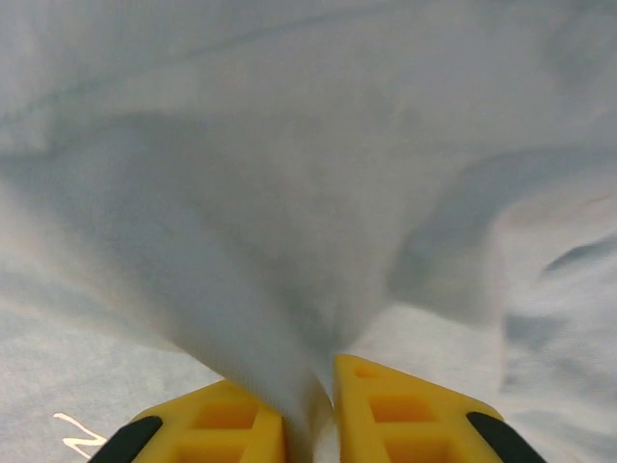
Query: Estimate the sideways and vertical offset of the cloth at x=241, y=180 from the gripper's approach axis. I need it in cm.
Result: 2.0 cm left / 4.0 cm up
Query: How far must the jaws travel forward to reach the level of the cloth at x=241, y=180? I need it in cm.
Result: 3.0 cm
